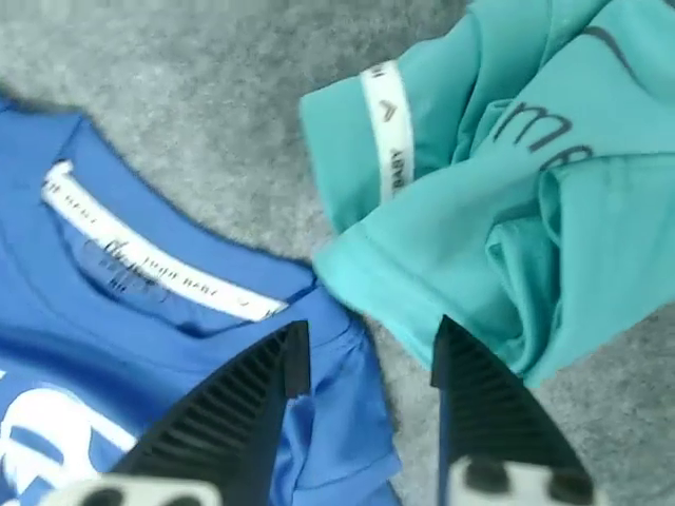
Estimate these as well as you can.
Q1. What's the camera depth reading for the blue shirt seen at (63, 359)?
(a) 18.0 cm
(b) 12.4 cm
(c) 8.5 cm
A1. (a) 18.0 cm

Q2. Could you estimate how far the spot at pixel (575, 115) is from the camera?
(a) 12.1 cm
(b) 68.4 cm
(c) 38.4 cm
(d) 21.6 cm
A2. (a) 12.1 cm

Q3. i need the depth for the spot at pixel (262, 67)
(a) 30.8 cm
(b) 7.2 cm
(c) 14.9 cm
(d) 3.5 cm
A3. (c) 14.9 cm

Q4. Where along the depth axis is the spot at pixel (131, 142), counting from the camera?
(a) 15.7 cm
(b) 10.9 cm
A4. (a) 15.7 cm

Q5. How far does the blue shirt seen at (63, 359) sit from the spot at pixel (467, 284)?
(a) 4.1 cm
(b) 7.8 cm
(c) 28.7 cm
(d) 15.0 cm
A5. (d) 15.0 cm

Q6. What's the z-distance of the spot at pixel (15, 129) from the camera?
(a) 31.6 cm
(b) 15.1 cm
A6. (b) 15.1 cm

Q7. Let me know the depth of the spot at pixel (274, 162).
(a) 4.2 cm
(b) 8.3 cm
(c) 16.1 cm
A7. (c) 16.1 cm

